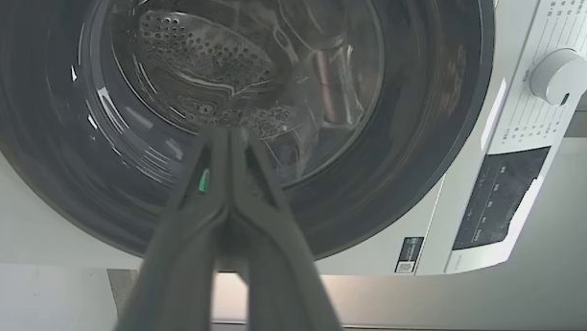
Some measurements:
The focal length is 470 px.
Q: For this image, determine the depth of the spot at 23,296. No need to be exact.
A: 108 cm
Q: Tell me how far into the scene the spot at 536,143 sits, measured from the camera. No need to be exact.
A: 54 cm
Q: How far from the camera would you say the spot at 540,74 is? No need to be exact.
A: 48 cm
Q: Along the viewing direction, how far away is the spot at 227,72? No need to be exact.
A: 50 cm
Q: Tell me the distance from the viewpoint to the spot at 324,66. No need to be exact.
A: 49 cm
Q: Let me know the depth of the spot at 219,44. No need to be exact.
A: 48 cm
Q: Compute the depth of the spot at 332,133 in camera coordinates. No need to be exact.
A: 52 cm
